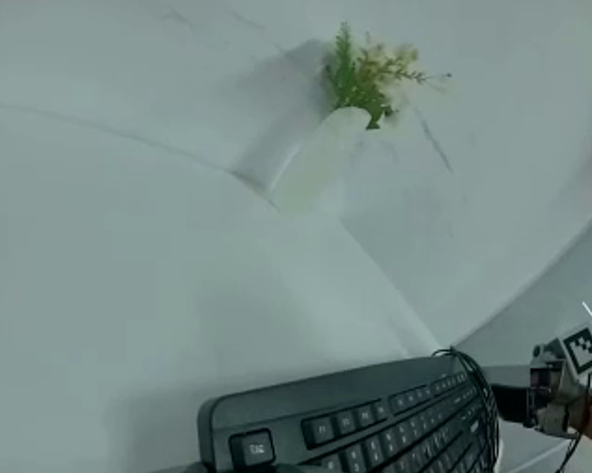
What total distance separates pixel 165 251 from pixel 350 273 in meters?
0.330

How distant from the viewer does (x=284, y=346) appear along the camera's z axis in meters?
0.233

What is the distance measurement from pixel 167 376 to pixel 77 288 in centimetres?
8.0

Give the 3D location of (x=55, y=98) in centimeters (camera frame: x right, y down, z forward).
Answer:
(-27.6, -19.0, 27.1)

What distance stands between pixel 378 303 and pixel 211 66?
0.432 m

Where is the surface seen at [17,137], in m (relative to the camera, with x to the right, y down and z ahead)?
(-0.261, -0.119, 0.205)

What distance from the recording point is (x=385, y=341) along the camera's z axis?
1.246 feet

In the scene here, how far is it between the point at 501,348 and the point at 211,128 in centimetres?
297.7

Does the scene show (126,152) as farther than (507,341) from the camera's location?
No

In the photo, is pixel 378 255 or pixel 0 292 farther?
pixel 378 255

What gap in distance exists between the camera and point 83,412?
93 mm

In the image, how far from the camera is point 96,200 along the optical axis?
0.213 meters

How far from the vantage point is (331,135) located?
1.430 ft

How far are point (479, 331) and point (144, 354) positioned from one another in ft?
9.756

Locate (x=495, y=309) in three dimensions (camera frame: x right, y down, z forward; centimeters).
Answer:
(158.7, 47.6, 200.1)

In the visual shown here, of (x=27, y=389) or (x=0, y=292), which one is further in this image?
(x=0, y=292)

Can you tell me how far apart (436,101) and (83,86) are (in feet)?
2.166

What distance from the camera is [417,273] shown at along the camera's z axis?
4.164 feet

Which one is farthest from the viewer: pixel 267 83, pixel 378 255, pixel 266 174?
pixel 378 255

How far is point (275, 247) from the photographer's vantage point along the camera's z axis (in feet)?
1.213

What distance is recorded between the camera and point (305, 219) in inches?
21.28

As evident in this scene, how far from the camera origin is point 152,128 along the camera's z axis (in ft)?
1.208

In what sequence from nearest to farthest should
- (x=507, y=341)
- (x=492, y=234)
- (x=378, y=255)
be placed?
(x=378, y=255), (x=492, y=234), (x=507, y=341)
